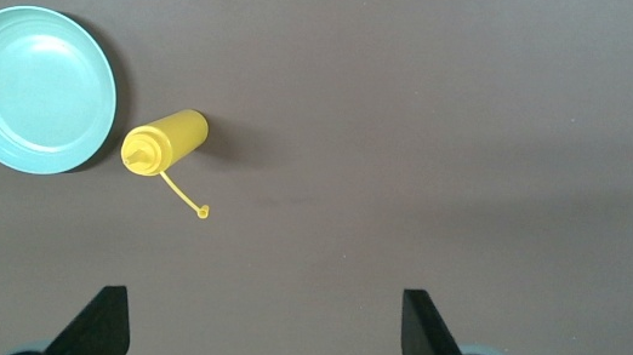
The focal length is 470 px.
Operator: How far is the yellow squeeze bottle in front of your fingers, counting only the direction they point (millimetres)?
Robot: 270 millimeters along the approach axis.
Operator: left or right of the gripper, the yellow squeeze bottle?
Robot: My answer: left.
